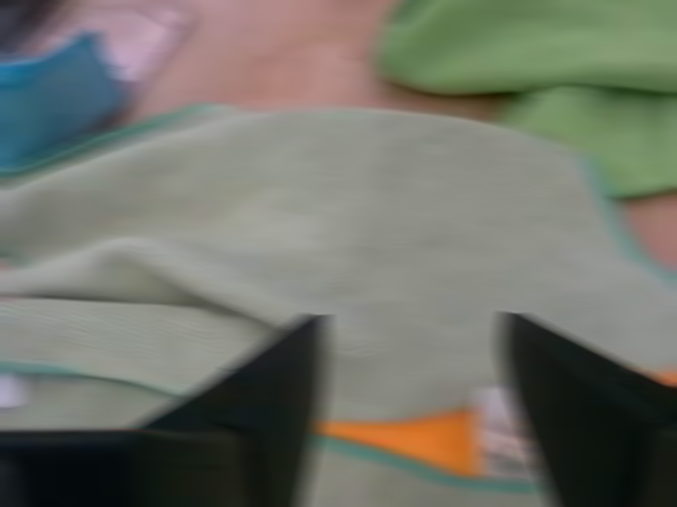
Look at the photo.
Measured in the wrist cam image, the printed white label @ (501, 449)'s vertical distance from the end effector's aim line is 7.5 centimetres down.
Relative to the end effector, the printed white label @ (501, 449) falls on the right.
